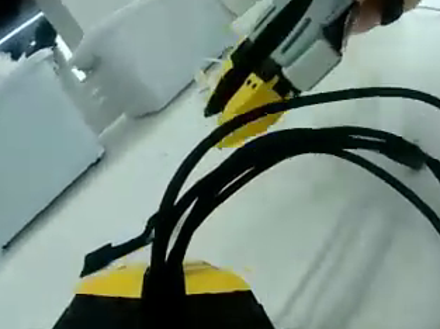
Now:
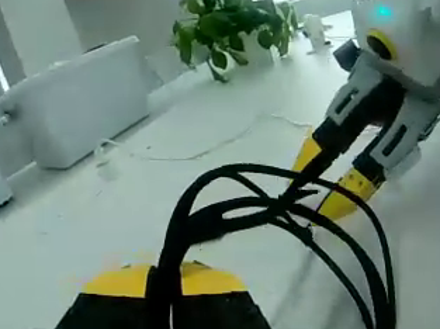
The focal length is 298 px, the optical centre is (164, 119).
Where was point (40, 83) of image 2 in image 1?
[113, 26]
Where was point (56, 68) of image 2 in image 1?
[128, 6]
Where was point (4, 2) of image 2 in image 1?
out of view
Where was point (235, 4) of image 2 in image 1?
out of view
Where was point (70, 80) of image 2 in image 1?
[146, 17]
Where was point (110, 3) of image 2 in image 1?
out of view
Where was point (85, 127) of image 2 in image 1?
[171, 63]
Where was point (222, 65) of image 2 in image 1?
out of view
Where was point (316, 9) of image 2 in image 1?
out of view
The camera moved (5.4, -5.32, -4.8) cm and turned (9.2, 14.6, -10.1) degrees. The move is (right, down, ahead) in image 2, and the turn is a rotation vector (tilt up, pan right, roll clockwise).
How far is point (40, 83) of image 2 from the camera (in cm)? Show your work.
Match in image 1: (113, 26)
Lens distortion: too large to triangulate
Estimated depth ~ 65.0 cm
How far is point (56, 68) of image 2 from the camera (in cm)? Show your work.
Match in image 1: (128, 6)
Lens distortion: too large to triangulate
Estimated depth ~ 67.6 cm
